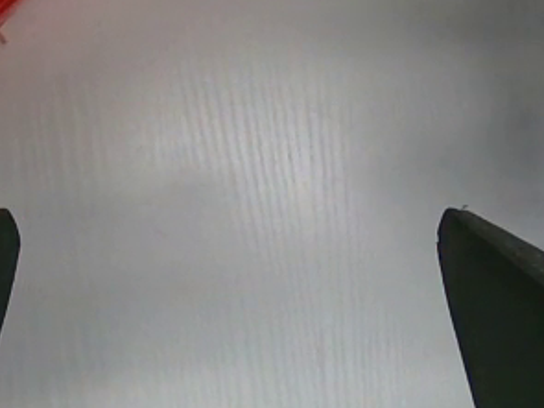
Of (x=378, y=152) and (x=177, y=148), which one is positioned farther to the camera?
(x=378, y=152)

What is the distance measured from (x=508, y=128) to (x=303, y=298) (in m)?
0.118

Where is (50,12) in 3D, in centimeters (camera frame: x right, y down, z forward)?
(-8.9, -7.5, 27.4)

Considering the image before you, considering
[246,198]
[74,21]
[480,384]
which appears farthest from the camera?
[246,198]

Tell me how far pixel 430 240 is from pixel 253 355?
0.297ft

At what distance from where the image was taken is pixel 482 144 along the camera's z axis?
12.65 inches

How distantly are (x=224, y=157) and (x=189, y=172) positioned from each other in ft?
0.051

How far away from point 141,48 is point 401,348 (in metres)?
0.168

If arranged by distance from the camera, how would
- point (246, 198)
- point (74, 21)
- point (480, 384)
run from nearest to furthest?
1. point (480, 384)
2. point (74, 21)
3. point (246, 198)

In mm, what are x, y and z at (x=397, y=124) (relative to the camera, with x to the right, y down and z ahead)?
(52, -34, 311)

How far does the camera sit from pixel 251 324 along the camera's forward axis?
0.302 metres

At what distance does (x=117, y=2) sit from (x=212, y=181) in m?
0.082

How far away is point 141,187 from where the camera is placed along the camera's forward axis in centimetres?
28.7

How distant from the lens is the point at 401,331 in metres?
0.318

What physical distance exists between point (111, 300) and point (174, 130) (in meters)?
0.072

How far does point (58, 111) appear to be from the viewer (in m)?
0.277

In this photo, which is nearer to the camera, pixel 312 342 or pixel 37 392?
pixel 37 392

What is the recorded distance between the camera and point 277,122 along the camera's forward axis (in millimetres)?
298

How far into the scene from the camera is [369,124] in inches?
12.13

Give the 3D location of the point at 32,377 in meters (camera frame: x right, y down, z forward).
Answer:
(-0.096, 0.068, 0.282)

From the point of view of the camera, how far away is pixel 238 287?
0.299 m

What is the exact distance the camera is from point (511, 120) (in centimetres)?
32.4

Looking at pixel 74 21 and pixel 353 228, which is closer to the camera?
pixel 74 21
